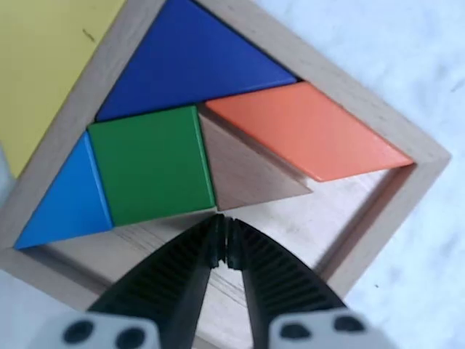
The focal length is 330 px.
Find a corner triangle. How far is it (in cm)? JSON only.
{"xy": [66, 204], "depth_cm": 11.1}
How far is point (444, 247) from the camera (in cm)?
13.5
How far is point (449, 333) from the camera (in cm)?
14.2
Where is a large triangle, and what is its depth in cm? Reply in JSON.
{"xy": [189, 66], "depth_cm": 10.7}
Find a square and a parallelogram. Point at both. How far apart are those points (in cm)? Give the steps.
Square: at (148, 163), depth ≈ 11.1 cm
Parallelogram: at (304, 131), depth ≈ 11.3 cm
Difference across the image ≈ 5.4 cm
Depth difference = 11.3 − 11.1 = 0.2 cm
Distance = √(difference across the image² + depth difference²) = √(5.4² + 0.2²) = 5.4 cm
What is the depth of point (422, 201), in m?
0.131
